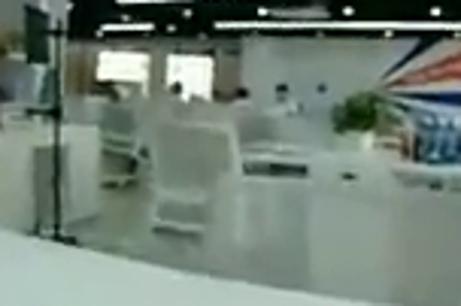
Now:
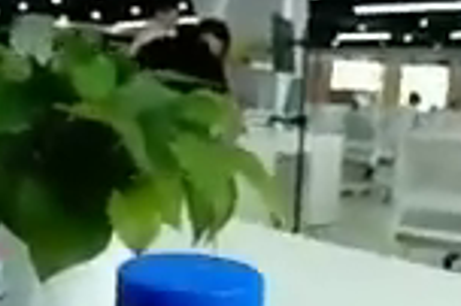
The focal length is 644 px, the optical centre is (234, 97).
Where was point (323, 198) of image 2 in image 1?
[83, 191]
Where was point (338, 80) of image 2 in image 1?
[103, 71]
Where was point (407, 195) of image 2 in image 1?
[163, 187]
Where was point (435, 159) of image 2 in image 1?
[188, 150]
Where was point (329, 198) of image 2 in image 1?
[89, 190]
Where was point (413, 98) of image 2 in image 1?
[176, 88]
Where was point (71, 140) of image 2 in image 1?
out of view
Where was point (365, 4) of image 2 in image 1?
out of view
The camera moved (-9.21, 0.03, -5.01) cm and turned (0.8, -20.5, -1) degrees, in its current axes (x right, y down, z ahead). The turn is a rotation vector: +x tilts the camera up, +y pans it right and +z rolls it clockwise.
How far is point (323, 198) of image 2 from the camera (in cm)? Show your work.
Same point in image 1: (83, 191)
Lens distortion: small
With the camera's turn undone = (83, 191) rotated by (-0.8, 20.5, 1) degrees = (315, 198)
Shift in x = 315 - 323 = -8 px, too small to triangulate
Depth ≈ 431.7 cm
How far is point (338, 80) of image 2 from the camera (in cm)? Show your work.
Same point in image 1: (103, 71)
Lens distortion: small
With the camera's turn undone = (103, 71) rotated by (-0.8, 20.5, 1) degrees = (336, 80)
Shift in x = 336 - 338 = -2 px, too small to triangulate
Depth ≈ 506.3 cm
